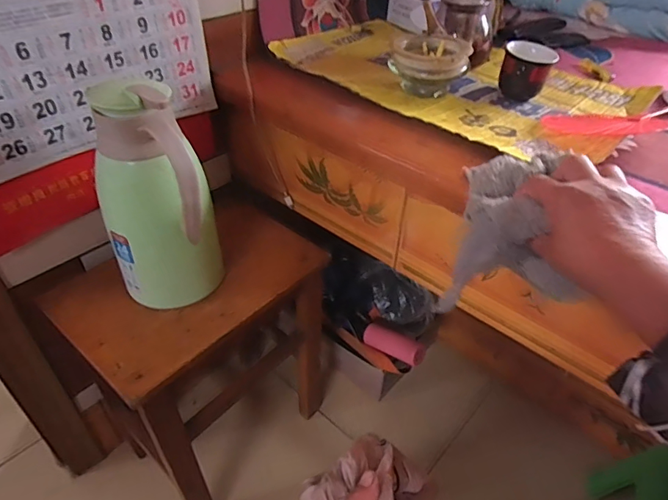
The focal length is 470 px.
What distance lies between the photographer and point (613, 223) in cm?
34.2

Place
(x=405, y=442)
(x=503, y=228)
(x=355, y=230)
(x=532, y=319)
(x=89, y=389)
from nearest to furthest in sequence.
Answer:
(x=503, y=228) → (x=532, y=319) → (x=355, y=230) → (x=89, y=389) → (x=405, y=442)

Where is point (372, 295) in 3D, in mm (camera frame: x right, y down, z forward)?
(84, 100, 1021)

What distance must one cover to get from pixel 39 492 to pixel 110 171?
86.6 centimetres

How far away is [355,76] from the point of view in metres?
0.69

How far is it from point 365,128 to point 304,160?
14.5 centimetres

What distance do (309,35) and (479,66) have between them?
0.29 m

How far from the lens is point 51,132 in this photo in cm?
55.5

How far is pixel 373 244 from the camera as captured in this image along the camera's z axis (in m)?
0.66

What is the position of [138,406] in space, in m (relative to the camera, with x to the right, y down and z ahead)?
(-0.225, 0.180, 0.537)

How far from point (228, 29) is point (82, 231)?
1.180 feet

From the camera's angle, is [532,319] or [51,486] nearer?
[532,319]

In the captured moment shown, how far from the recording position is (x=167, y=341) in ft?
1.89

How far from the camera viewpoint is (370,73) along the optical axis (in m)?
0.71

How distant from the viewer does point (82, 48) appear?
21.38 inches

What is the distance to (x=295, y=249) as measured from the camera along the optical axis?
0.71 meters

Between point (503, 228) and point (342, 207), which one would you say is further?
point (342, 207)

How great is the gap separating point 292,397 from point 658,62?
38.26 inches

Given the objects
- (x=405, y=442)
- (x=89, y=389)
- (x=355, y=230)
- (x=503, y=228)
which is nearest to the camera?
(x=503, y=228)

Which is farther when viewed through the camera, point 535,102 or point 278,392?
point 278,392

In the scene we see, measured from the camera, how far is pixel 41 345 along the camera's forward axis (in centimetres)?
70.6

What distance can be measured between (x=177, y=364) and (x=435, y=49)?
55.0 centimetres

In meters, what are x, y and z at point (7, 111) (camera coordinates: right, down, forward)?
(-0.357, -0.151, 0.509)
